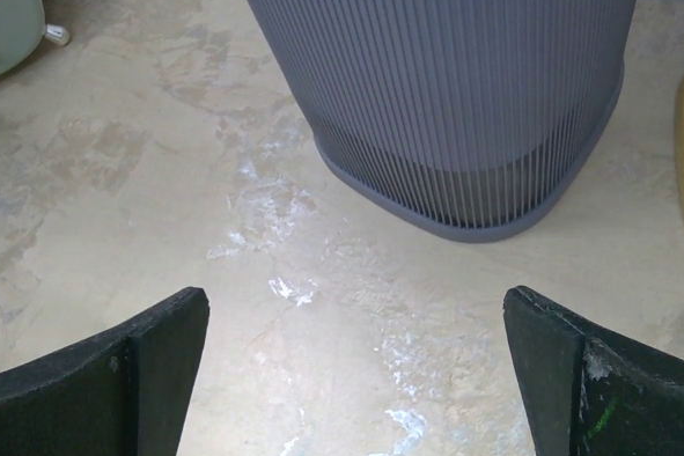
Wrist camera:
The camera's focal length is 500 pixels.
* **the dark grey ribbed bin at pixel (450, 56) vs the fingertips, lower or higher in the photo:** higher
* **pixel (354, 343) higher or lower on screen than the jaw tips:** lower
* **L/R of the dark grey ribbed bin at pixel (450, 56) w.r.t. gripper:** right
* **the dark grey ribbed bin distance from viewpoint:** 23.8 cm
